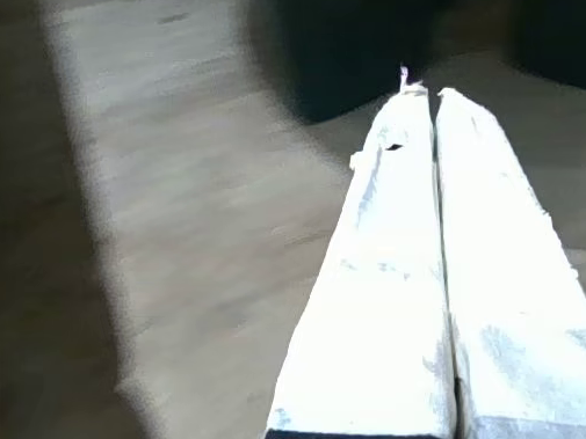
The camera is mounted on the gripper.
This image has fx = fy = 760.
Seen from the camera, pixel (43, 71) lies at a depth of 120 cm.
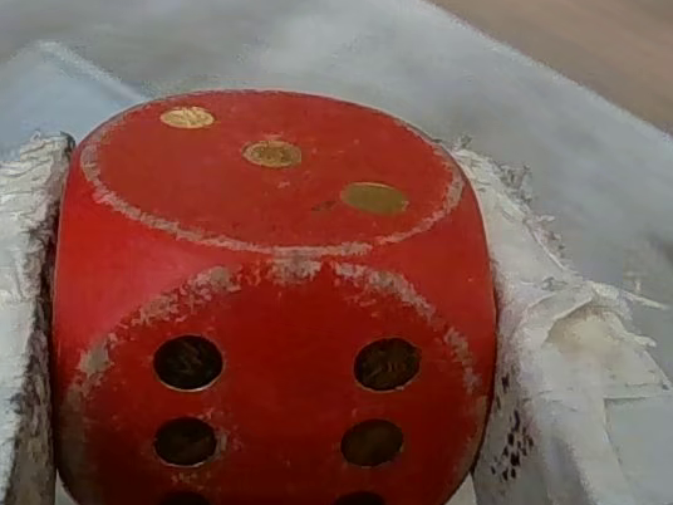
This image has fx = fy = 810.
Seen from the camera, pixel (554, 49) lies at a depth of 110 cm.
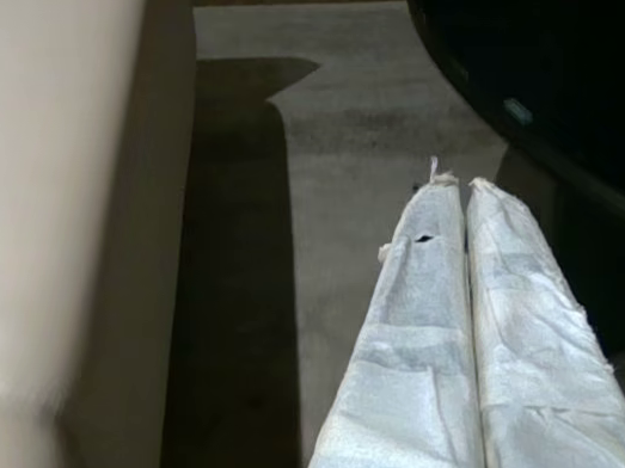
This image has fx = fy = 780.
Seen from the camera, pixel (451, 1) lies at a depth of 66 cm.
